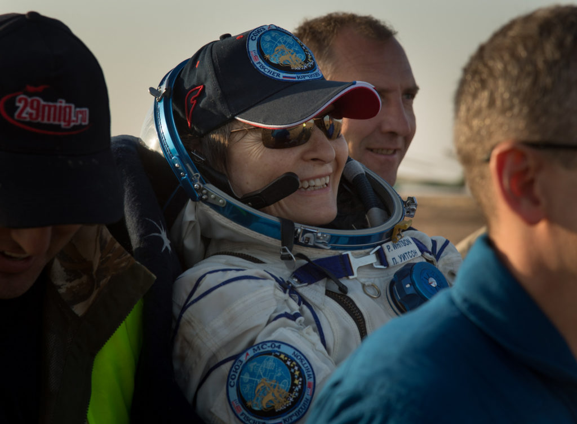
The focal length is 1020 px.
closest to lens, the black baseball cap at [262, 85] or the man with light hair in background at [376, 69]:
black baseball cap
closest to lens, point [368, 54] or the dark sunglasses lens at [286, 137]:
dark sunglasses lens at [286, 137]
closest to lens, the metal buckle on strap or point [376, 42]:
metal buckle on strap
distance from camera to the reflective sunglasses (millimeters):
1142
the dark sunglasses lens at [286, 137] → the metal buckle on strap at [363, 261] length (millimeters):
167
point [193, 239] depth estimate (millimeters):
1165
